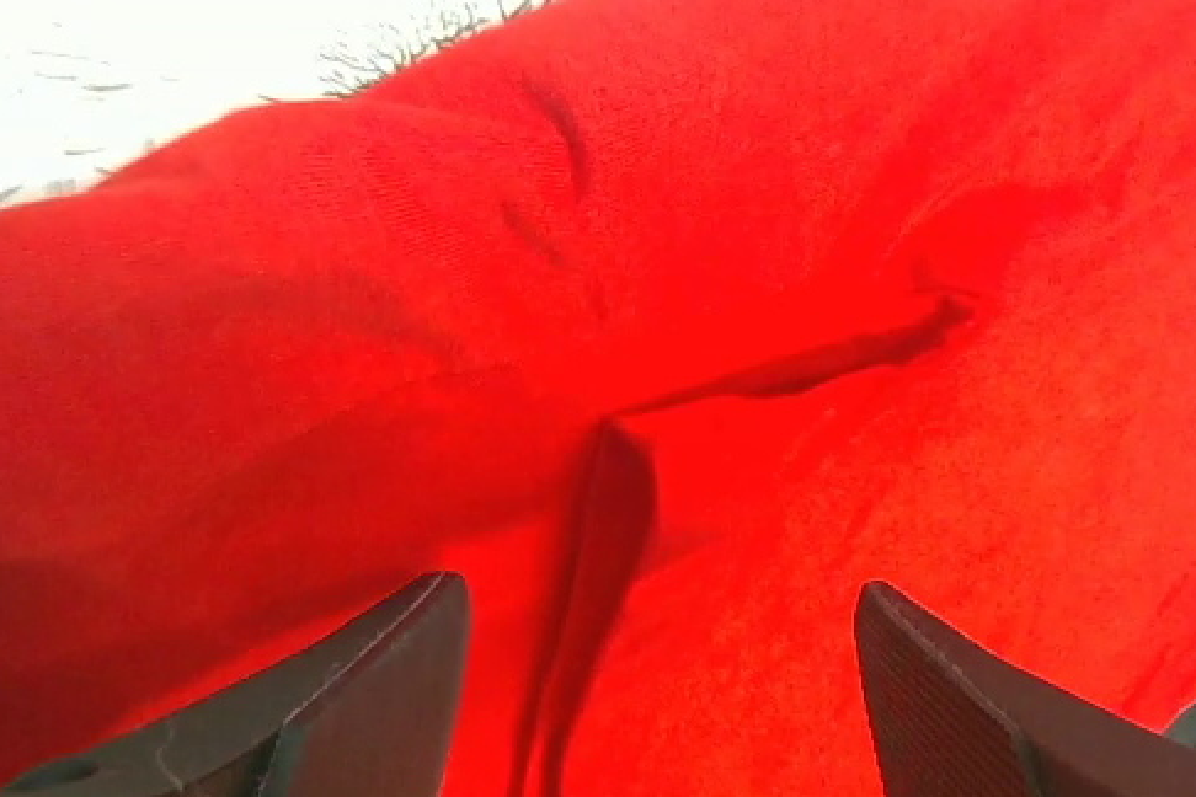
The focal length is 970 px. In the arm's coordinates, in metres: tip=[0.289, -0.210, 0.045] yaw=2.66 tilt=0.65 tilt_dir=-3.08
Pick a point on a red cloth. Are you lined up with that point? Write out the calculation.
Red cloth: pixel (707, 448)
Spot straight below the gripper: (565, 508)
Error right in the picture ≈ 0.028 m
Error up in the picture ≈ 0.005 m
Picture right, in the arm's axes = (cos(yaw), sin(yaw)) = (cos(2.66), sin(2.66)) = (-0.886, 0.463)
Picture up, in the arm's axes = (-sin(yaw), cos(yaw)) = (-0.463, -0.886)
Move = error right × picture right + error up × picture up = 0.028 × (-0.886, 0.463) + 0.005 × (-0.463, -0.886) = (-0.027, 0.009) m
Target = tip + move = (0.289, -0.210) + (-0.027, 0.009) = (0.262, -0.201) m
Distance to move = √((-0.027)² + 0.009²) = 0.028 m
Lined up (within 0.02 m)? 0.028 ≥ 0.02, so no
